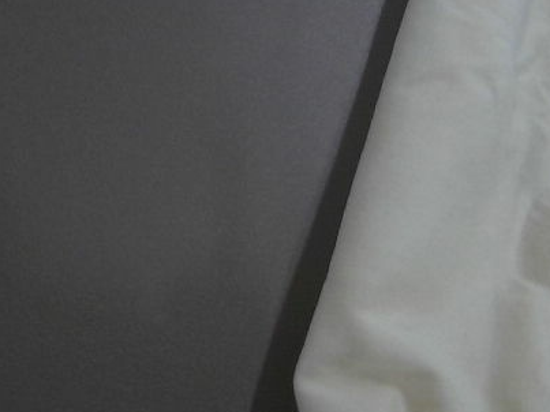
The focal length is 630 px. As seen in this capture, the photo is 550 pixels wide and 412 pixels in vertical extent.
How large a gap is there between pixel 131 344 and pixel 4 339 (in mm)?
29

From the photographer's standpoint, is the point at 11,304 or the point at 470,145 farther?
the point at 470,145

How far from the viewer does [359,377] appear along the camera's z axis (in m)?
0.16

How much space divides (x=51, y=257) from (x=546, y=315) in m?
0.14

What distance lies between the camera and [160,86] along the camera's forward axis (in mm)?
172

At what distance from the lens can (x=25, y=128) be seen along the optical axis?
162 millimetres

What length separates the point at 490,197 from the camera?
0.603 ft

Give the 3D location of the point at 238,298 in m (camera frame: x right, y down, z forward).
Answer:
(-0.010, 0.024, 0.172)

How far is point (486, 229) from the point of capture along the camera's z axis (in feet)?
0.59

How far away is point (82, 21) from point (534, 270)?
0.14 m

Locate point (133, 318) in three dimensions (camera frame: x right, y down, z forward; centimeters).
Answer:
(-3.5, 2.8, 16.3)

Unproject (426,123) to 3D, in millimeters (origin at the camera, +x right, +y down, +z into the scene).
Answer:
(43, -24, 178)

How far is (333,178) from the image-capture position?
7.24 inches

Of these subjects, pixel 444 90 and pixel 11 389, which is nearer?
pixel 11 389

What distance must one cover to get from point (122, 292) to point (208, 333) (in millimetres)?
24

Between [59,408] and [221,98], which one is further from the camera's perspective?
[221,98]

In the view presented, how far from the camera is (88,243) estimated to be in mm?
163

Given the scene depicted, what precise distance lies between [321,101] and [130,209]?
63mm

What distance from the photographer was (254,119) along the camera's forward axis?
179 mm

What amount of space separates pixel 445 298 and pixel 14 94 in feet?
0.40

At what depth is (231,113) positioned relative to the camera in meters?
0.18
